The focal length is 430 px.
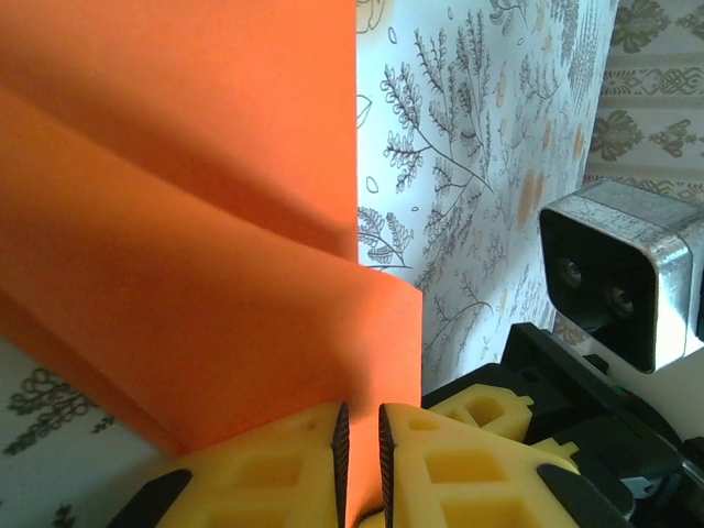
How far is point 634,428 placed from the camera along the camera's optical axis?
123 mm

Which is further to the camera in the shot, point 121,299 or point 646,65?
point 646,65

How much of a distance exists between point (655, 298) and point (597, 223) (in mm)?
22

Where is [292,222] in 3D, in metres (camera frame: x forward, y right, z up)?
(0.085, -0.013, 0.008)

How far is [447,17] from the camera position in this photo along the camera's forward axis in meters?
0.129

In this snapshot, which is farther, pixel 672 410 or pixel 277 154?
pixel 672 410

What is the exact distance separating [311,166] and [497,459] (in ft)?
0.205

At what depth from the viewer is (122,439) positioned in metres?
0.065

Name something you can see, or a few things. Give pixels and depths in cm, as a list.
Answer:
- paper plane (175, 220): 6.2 cm

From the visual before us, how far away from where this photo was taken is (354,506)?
0.114 m

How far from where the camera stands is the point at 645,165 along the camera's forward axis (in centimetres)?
57.2

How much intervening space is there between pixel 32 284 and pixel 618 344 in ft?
0.446

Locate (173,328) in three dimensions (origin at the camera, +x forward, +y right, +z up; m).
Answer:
(0.065, -0.028, -0.010)

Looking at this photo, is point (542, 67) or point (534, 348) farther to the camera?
point (542, 67)

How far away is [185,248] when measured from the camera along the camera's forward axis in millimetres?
64

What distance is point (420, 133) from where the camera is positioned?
13.0cm

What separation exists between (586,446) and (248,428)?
0.314ft

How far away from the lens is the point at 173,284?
6.4 centimetres
